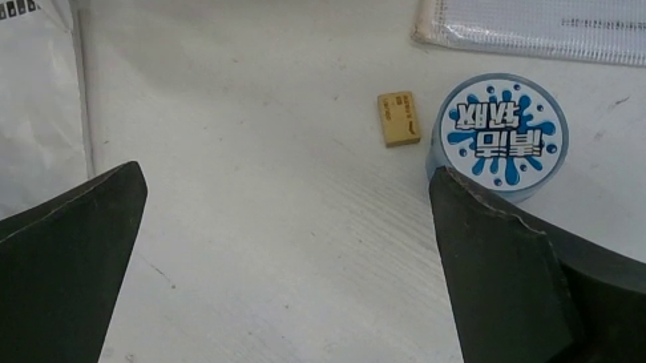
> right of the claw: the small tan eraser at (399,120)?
Yes.
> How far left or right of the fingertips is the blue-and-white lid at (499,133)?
Right 10.0 centimeters.
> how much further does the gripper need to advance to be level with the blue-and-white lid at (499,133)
7.6 centimeters.
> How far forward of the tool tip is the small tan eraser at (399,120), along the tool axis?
12.5 centimeters.
